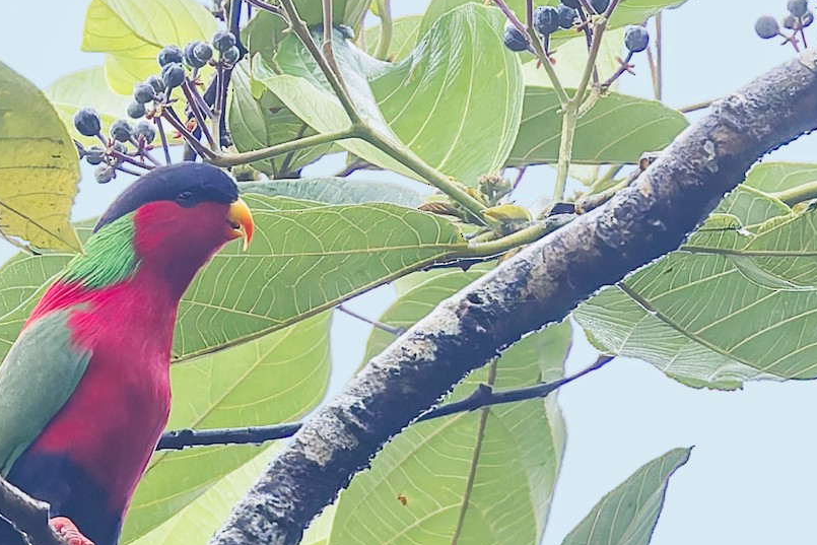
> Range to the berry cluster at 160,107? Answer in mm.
roughly 572mm
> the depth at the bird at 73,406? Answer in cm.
roughly 60.8cm
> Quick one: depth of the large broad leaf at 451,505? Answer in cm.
roughly 57.0cm
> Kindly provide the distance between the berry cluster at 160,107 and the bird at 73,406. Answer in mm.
roughly 101mm
